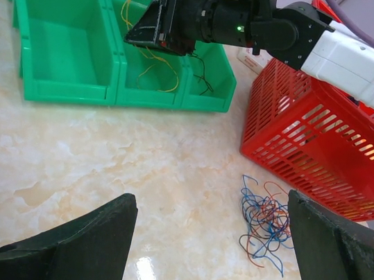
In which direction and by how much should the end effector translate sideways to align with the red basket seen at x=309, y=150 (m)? Best guess: 0.184 m right.
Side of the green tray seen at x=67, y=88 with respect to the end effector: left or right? Left for the green tray seen at x=67, y=88.
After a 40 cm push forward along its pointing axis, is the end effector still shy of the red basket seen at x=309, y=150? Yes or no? No.
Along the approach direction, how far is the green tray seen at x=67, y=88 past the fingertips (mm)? Estimated 240 mm.
